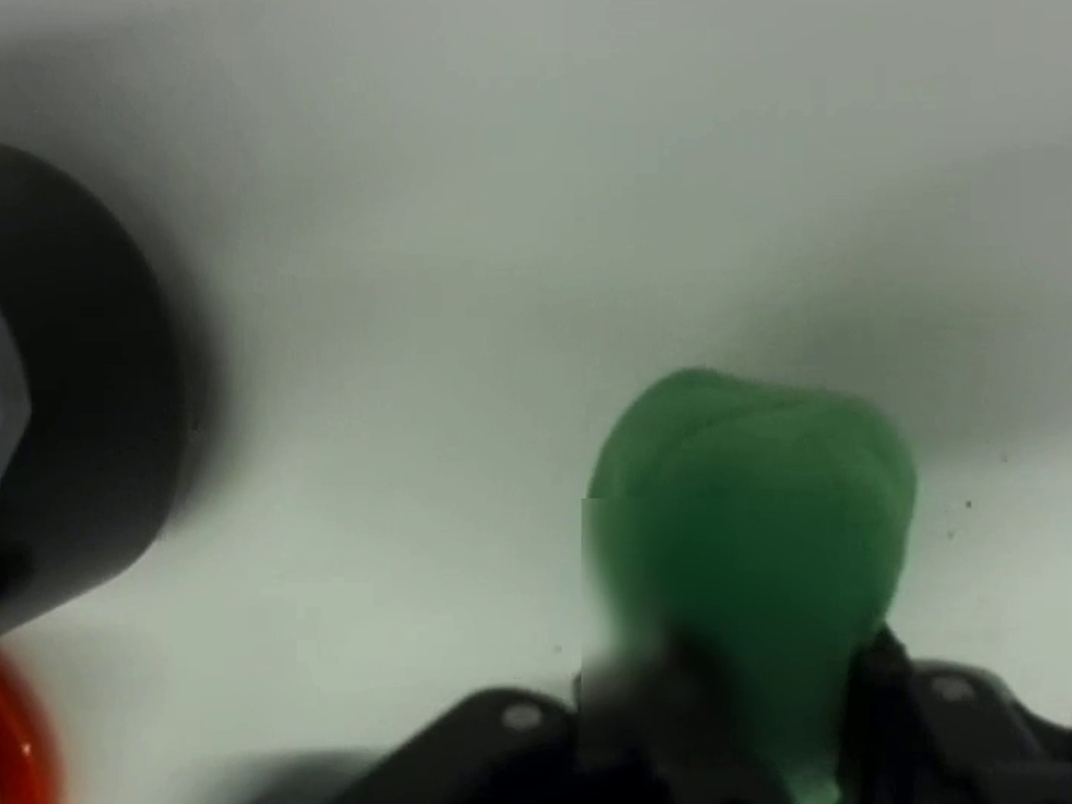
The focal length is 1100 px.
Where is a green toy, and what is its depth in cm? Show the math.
Location: (755, 481)
Edge pixels: (586, 542), (882, 624)
Apparent span = sqrt((882 - 586)^2 + (624 - 542)^2) = 307 px
Actual span ≈ 4.4 cm
Distance = focal length * actual span / apparent span = 1100 * 4.4 / 307 = 15.8 cm
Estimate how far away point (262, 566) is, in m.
0.280
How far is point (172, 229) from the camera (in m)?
0.261
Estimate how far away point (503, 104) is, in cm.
23.1
